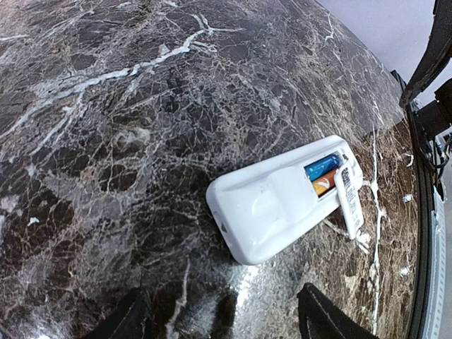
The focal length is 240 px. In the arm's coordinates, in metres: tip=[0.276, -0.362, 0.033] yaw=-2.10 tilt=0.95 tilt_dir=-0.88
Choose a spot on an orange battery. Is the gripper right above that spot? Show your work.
Orange battery: pixel (323, 183)
Spot straight below the gripper: (208, 296)
Error right in the picture ~ 0.071 m
Error up in the picture ~ 0.063 m
Picture right, in the arm's axes = (cos(yaw), sin(yaw)) = (cos(-2.10), sin(-2.10)) = (-0.505, -0.863)
Picture up, in the arm's axes = (-sin(yaw), cos(yaw)) = (0.863, -0.505)
Move = error right * picture right + error up * picture up = 0.071 * (-0.505, -0.863) + 0.063 * (0.863, -0.505) = (0.019, -0.093) m
New position = tip + move = (0.276, -0.362) + (0.019, -0.093) = (0.295, -0.455) m
Length of the move = sqrt(0.019**2 + (-0.093)**2) = 0.095 m
Lined up (within 0.02 m)? 0.095 >= 0.02, so no
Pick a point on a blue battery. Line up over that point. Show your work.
Blue battery: pixel (320, 167)
Spot straight below the gripper: (208, 296)
Error right in the picture ~ 0.069 m
Error up in the picture ~ 0.074 m
Picture right, in the arm's axes = (cos(yaw), sin(yaw)) = (cos(-2.10), sin(-2.10)) = (-0.505, -0.863)
Picture up, in the arm's axes = (-sin(yaw), cos(yaw)) = (0.863, -0.505)
Move = error right * picture right + error up * picture up = 0.069 * (-0.505, -0.863) + 0.074 * (0.863, -0.505) = (0.029, -0.097) m
New position = tip + move = (0.276, -0.362) + (0.029, -0.097) = (0.305, -0.459) m
Length of the move = sqrt(0.029**2 + (-0.097)**2) = 0.101 m
Already lined up (within 0.02 m)? 0.101 >= 0.02, so no
